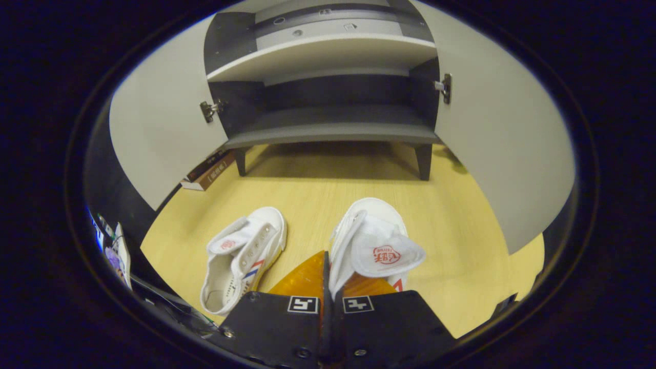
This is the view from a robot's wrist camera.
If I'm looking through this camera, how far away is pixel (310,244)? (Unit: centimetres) approximately 25.4 centimeters
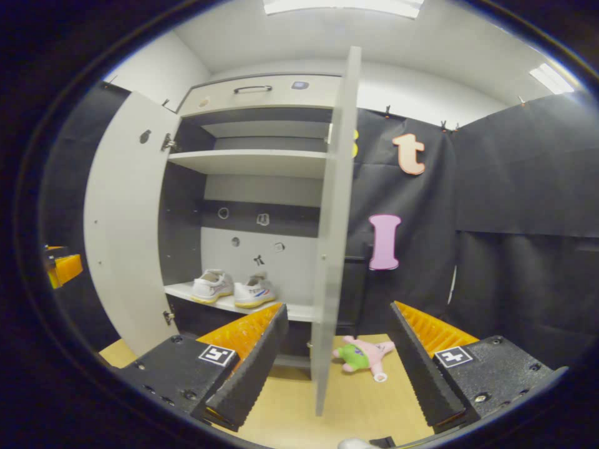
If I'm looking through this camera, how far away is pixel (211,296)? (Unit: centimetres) approximately 46.0 centimeters
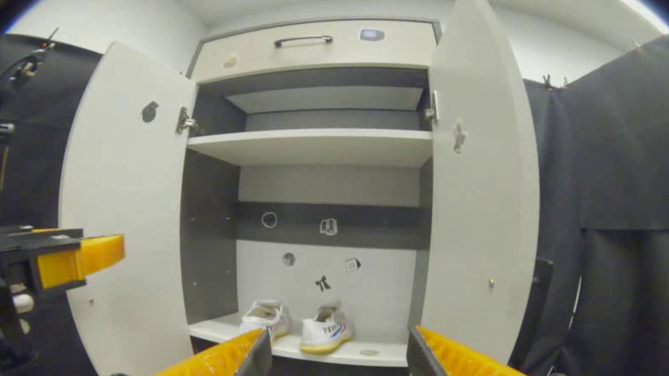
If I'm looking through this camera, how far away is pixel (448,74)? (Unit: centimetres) approximately 33.0 centimeters
